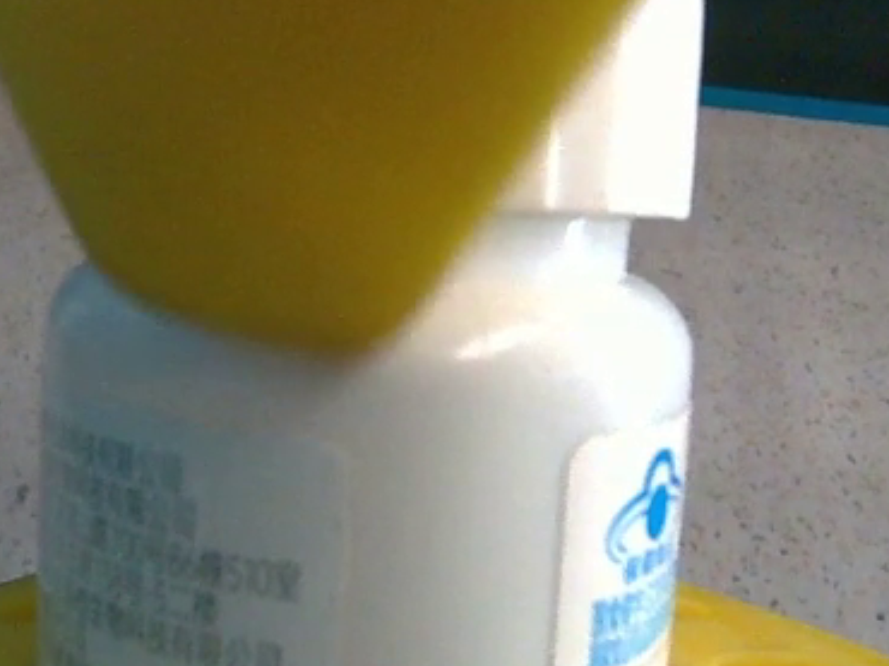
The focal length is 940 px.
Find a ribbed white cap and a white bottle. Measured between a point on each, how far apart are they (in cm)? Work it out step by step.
Ribbed white cap: pixel (616, 152), depth ~ 5.4 cm
White bottle: pixel (359, 597), depth ~ 4.9 cm
Offset in the image plane ~ 2.8 cm
Depth offset = 5.4 - 4.9 = 0.5 cm
Straight-line distance = sqrt(offset in the image plane**2 + depth offset**2) = sqrt(2.8**2 + 0.5**2) = 2.8 cm
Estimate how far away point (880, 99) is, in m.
0.554
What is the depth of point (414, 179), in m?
0.041
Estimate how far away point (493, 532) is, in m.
0.050
